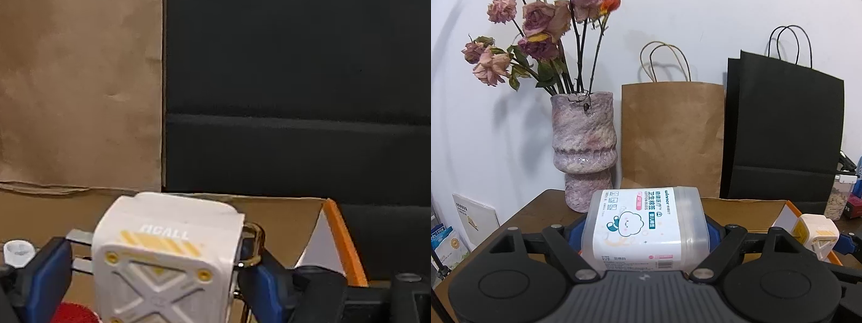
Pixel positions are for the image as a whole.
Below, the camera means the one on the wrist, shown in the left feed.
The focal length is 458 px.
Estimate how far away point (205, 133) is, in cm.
34.2
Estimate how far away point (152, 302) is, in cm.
12.4
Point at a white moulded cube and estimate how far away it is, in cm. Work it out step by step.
Location: (166, 271)
Edge pixels: (92, 257), (232, 281)
Size in the image = √((232 − 92)² + (281 − 257)²) = 142 px
Physical size ≈ 3.9 cm
Distance = focal length × physical size ÷ size in the image = 458 × 3.9 ÷ 142 = 12.6 cm
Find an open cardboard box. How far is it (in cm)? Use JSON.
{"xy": [338, 231], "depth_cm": 27.1}
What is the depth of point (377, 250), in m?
0.33
